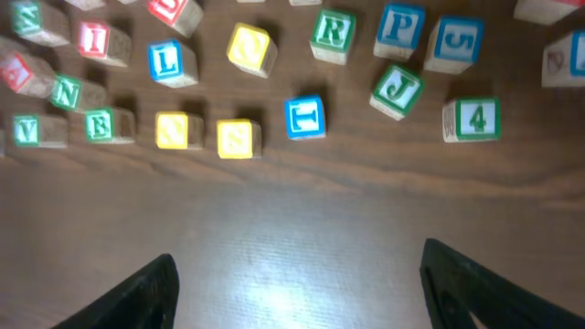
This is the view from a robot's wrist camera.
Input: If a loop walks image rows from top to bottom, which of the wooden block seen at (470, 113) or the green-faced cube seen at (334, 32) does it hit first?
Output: the green-faced cube
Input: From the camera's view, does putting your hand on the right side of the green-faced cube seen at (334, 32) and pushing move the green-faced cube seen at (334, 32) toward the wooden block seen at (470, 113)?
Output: no
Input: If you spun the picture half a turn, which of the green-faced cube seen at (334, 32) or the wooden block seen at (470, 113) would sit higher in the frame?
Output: the wooden block
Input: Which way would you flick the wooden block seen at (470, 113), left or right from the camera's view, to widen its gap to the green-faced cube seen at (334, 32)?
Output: right
